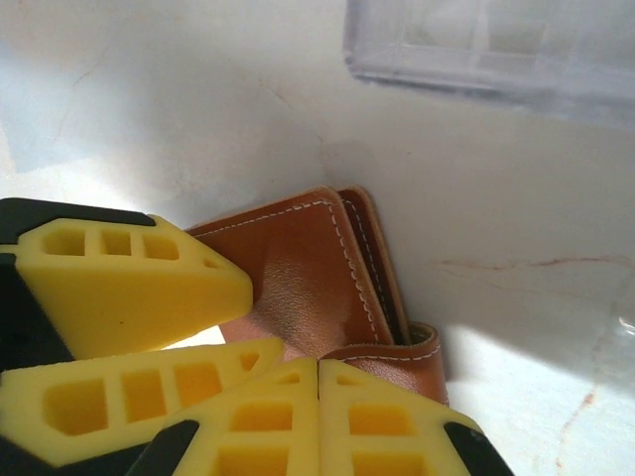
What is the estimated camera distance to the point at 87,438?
66mm

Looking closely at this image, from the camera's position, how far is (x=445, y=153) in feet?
0.285

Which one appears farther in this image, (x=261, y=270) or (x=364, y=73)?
(x=261, y=270)

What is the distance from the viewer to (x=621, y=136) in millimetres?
68

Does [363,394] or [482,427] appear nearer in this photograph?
[363,394]

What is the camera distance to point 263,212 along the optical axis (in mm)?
109

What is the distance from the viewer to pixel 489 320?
9.5cm

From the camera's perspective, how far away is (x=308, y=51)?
0.320ft

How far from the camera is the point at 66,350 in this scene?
4.02 inches

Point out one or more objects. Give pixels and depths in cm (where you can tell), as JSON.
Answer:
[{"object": "clear plastic slotted stand", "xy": [487, 50]}, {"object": "snap tab strap", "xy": [407, 357], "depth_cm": 9.4}]

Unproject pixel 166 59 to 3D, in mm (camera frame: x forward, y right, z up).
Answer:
(129, -50, 60)

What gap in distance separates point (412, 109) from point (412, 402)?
2.41 inches

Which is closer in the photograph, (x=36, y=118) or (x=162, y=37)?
(x=162, y=37)

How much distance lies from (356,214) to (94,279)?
0.067 m

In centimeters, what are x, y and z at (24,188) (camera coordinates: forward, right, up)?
(25.1, -19.0, 3.2)

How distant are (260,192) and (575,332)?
0.092 metres

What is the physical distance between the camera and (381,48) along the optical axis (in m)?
0.087

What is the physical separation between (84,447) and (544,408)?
0.328 ft
